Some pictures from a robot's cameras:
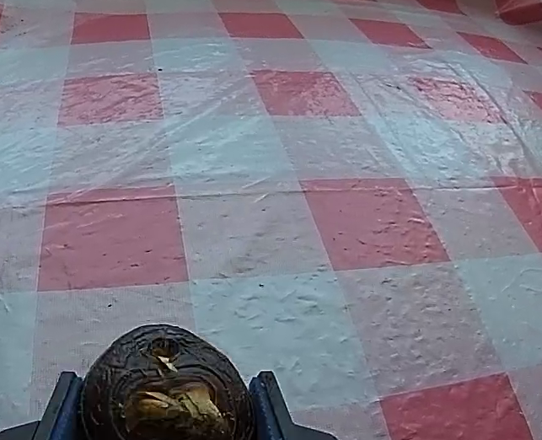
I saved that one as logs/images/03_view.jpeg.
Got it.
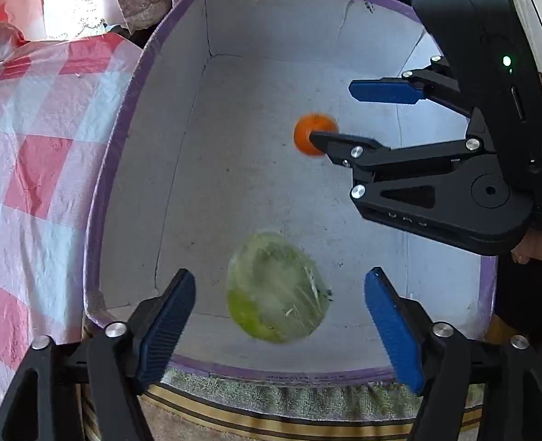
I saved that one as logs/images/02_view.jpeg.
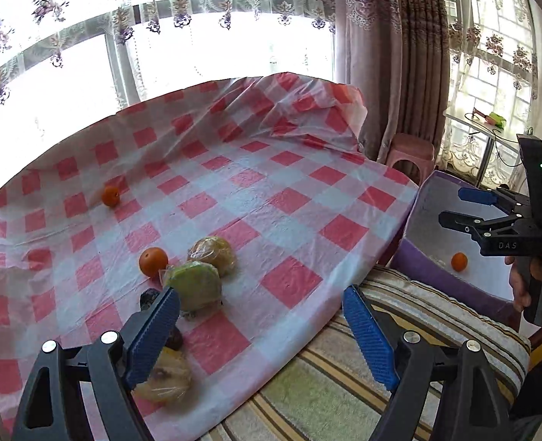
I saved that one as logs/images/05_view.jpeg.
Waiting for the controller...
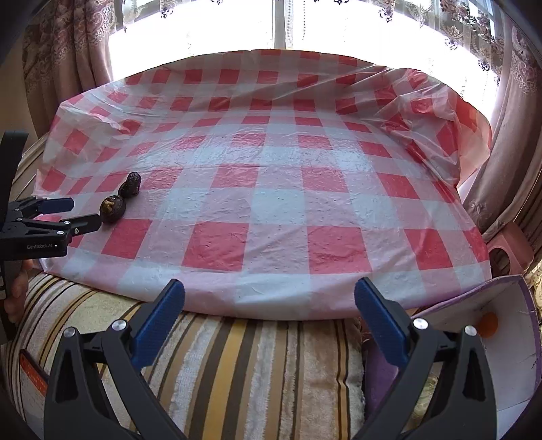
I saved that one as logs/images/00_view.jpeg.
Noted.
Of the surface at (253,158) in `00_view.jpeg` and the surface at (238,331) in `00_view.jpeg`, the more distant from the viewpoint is the surface at (253,158) in `00_view.jpeg`.
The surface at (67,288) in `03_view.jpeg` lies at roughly 17.8 centimeters from the camera.
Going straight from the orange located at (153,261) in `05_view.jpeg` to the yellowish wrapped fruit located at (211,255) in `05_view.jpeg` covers 7.9 centimeters.
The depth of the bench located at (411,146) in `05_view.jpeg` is 111.6 centimeters.
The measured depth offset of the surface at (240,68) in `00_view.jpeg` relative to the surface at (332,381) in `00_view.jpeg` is 37.0 centimeters.
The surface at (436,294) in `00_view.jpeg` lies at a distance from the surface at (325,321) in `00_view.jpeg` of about 11.4 centimeters.
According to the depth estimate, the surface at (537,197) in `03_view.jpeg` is 26.6 centimeters from the camera.
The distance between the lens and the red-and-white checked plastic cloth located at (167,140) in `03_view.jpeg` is 25.3 centimeters.
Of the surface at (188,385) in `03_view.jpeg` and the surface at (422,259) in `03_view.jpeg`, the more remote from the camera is the surface at (422,259) in `03_view.jpeg`.
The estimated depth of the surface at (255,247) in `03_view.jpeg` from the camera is 20.7 centimeters.
